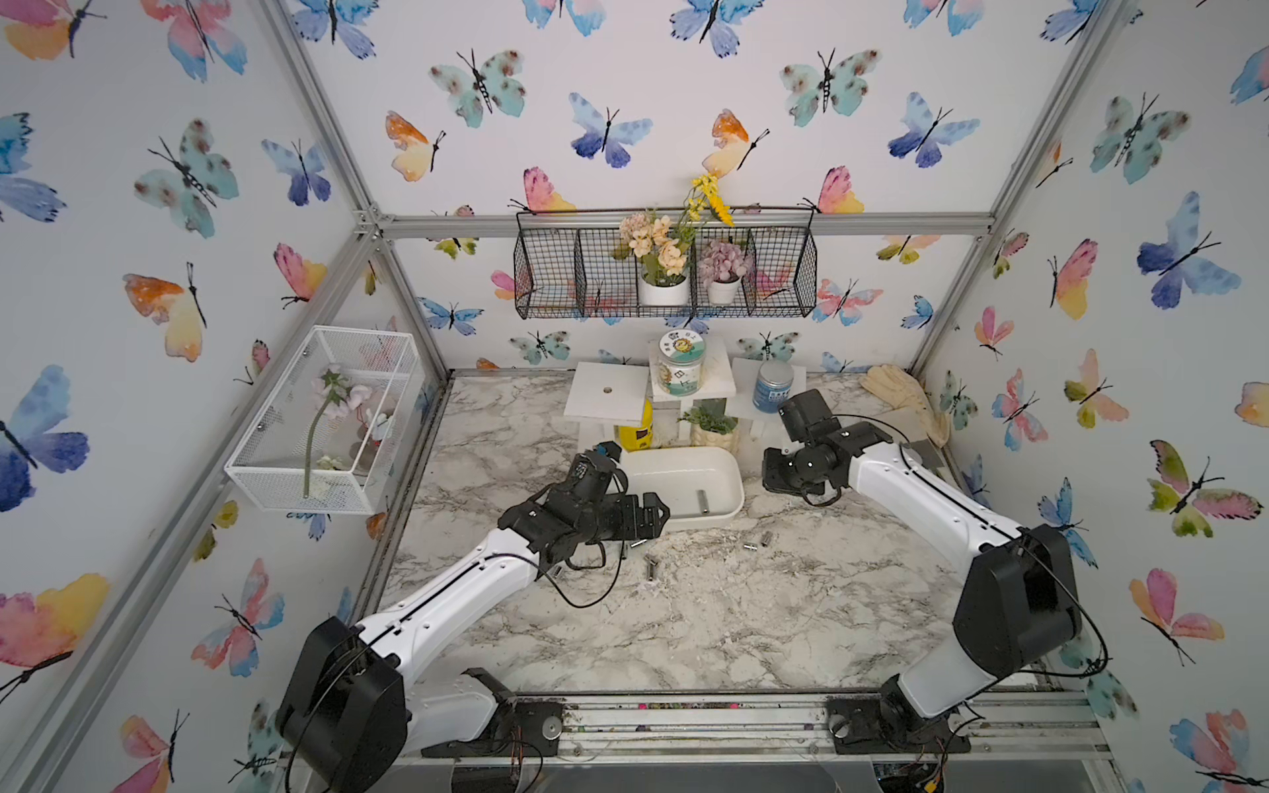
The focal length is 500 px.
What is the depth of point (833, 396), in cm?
119.3
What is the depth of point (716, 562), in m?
0.930
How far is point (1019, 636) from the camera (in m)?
0.450
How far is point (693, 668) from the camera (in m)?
0.815
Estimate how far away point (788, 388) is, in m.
0.903
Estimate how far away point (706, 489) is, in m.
1.023
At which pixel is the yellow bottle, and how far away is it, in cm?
(640, 438), 102.4 cm
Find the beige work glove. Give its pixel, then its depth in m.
(894, 383), 1.205 m
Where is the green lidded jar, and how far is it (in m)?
(681, 351), 0.829 m
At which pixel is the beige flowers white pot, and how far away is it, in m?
(664, 273), 0.844 m
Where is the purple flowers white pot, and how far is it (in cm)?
(722, 265), 91.2 cm
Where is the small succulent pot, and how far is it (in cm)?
(708, 430), 99.5 cm
